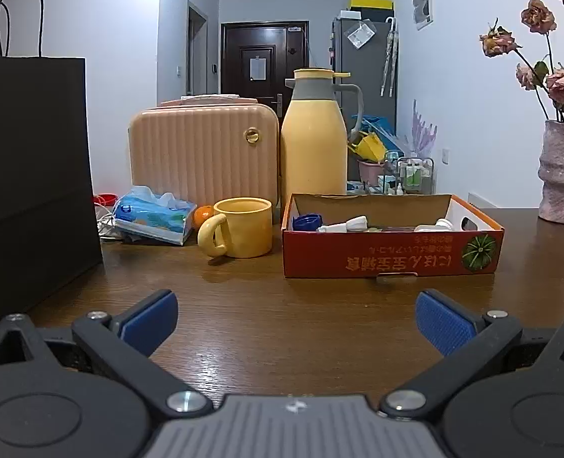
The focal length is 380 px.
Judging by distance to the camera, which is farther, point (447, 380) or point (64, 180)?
point (64, 180)

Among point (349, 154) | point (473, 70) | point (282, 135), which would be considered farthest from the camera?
point (349, 154)

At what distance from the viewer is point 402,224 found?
712 millimetres

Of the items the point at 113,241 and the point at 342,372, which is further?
the point at 113,241

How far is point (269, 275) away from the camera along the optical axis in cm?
53.2

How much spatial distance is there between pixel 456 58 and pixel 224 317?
6.345 feet

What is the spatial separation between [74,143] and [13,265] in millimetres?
201

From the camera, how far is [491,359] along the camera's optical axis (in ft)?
0.24

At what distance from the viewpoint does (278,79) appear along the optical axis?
4.53m

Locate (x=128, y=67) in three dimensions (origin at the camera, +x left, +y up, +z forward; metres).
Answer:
(1.232, 1.250, 2.599)

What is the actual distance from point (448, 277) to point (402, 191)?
184.3 centimetres

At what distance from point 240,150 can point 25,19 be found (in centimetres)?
337.4

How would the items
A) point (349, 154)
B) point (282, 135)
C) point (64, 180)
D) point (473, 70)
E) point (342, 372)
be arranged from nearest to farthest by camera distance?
1. point (342, 372)
2. point (64, 180)
3. point (282, 135)
4. point (473, 70)
5. point (349, 154)

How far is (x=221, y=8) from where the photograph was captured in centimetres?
428.2

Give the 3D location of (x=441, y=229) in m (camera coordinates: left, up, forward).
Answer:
(-0.258, -0.003, 0.571)

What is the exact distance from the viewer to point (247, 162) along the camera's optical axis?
2.323 ft

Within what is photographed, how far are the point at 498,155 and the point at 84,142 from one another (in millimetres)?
1522

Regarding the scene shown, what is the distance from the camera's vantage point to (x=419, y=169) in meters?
2.11

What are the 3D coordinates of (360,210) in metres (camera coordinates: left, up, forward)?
(-0.151, 0.035, 0.709)

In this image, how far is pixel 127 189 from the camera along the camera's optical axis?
2.90 meters

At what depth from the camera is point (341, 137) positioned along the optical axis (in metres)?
0.72

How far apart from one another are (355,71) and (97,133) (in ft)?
7.38

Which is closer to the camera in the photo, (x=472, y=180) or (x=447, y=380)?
(x=447, y=380)
